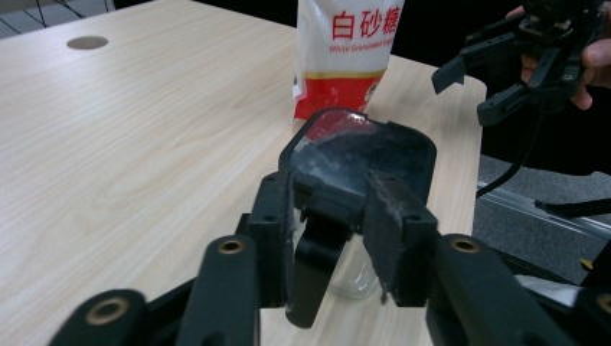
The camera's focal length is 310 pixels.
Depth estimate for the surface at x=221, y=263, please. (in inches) 2.6 in
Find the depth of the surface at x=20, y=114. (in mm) 291 mm
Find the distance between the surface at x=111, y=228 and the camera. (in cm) 21.3 cm
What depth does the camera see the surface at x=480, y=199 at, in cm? 111.0 cm
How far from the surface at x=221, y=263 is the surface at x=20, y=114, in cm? 34.5 cm
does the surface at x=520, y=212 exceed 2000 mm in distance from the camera nope
